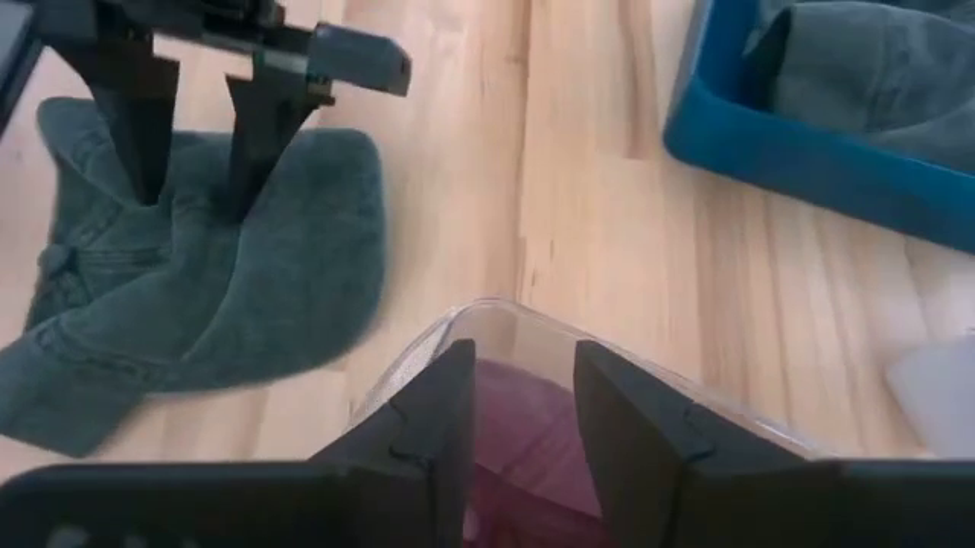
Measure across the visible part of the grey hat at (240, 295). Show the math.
Real size ~ 17.5 cm
Endpoints: (41, 273), (373, 311)
Size in the image = sqrt((373 - 41)**2 + (311 - 273)**2) = 334 px
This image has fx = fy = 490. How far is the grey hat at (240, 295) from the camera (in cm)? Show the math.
Depth = focal length * real size / size in the image = 490 * 17.5 / 334 = 25.7 cm
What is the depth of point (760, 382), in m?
0.285
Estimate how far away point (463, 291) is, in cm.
29.5
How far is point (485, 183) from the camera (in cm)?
32.0
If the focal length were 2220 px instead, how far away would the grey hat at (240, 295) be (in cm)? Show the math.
Depth = focal length * real size / size in the image = 2220 * 17.5 / 334 = 116.3 cm
